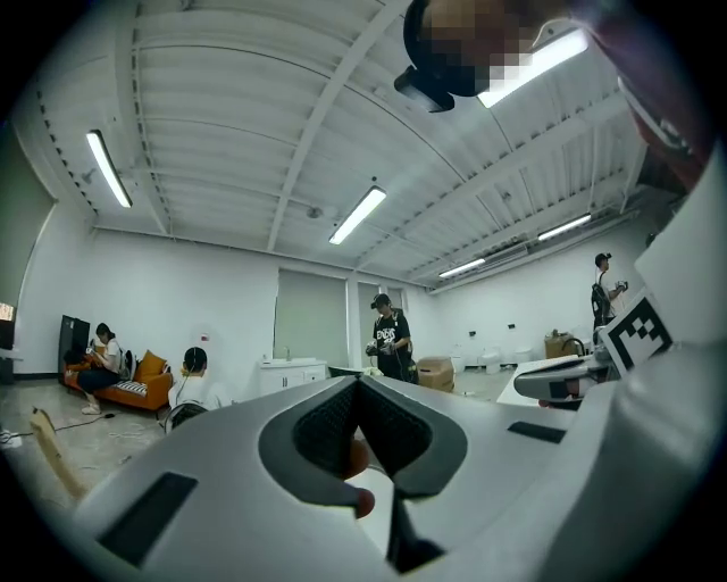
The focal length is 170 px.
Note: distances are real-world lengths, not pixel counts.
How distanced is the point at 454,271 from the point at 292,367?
3.947 meters

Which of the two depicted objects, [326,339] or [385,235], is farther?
[326,339]

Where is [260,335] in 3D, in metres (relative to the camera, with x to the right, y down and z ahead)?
(-1.630, 0.740, 2.542)

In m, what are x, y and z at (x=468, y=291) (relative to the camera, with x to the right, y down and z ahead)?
(3.221, 0.021, 4.605)

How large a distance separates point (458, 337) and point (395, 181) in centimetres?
463.1

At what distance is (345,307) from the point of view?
374.7 cm

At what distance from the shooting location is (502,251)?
3.357 m

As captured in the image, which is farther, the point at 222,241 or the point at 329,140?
the point at 222,241

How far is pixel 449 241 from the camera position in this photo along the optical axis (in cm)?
314.7

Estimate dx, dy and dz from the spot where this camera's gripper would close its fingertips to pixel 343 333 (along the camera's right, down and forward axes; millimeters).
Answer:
(-355, 848, 3426)

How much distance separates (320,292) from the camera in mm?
3475

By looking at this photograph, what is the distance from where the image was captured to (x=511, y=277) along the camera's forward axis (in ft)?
12.072

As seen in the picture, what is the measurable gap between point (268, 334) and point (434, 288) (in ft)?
15.915

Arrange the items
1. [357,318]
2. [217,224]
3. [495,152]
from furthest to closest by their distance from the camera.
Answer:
[357,318]
[217,224]
[495,152]

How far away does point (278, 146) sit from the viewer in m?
1.271

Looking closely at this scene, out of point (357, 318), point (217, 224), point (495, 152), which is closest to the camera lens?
point (495, 152)

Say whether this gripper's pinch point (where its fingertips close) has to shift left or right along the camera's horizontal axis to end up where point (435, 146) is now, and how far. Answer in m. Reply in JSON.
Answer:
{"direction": "right", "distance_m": 0.757}

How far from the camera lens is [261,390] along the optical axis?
1.928 metres

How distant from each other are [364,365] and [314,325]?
1386mm

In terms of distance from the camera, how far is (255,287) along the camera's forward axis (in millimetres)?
2690

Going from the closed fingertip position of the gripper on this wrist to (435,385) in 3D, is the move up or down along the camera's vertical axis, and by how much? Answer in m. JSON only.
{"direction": "down", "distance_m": 1.480}

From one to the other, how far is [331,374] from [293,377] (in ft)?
2.384

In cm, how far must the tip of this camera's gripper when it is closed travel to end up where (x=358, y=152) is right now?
197.3

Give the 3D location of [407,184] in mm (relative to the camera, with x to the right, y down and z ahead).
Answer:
(578, -1304, 1871)

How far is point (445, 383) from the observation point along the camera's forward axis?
8.546 feet

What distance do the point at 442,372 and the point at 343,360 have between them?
1.901m

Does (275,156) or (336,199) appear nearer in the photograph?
(275,156)
